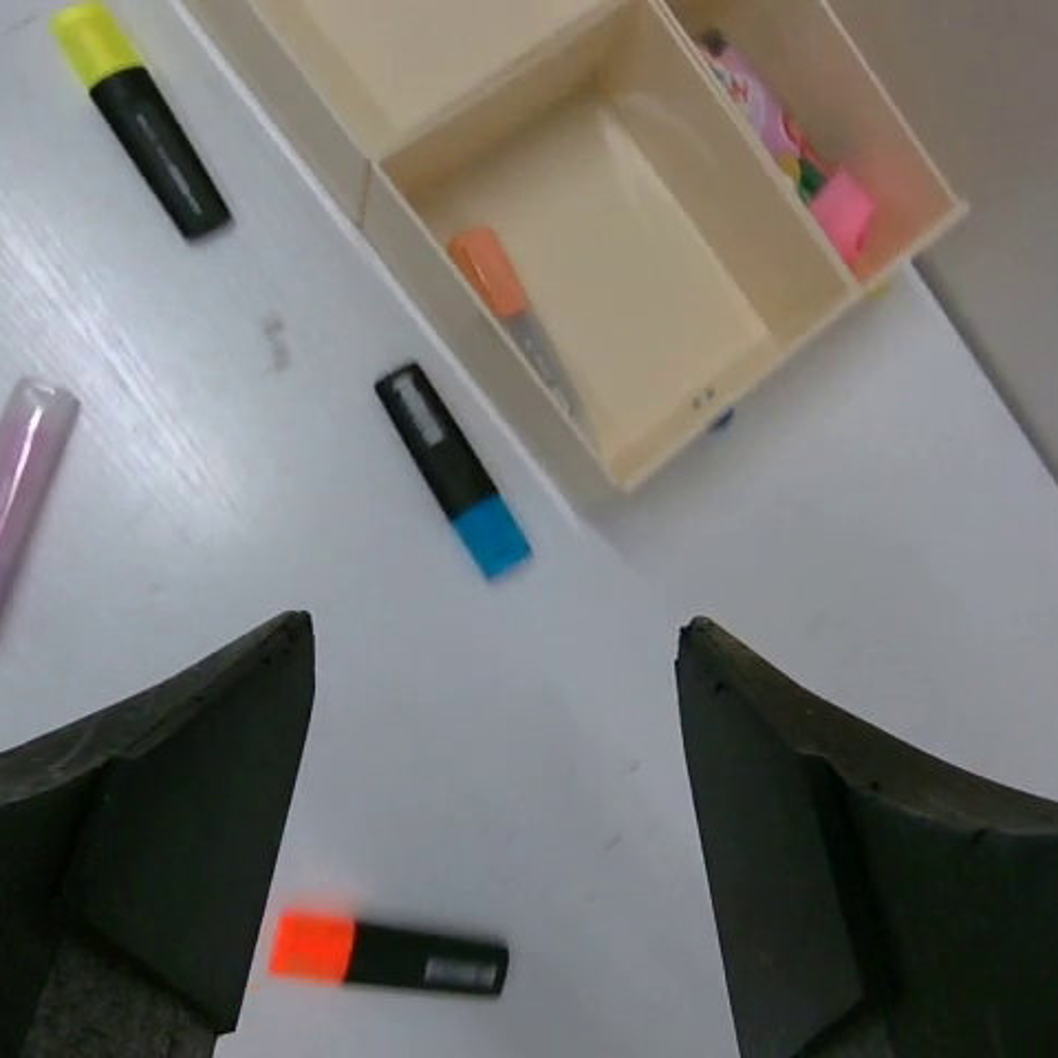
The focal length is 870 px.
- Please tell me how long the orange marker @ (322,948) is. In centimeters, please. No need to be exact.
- 10 cm
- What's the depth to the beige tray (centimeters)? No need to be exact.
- 43 cm
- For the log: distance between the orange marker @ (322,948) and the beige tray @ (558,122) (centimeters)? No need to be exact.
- 40 cm
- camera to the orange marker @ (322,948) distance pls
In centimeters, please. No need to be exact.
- 37 cm
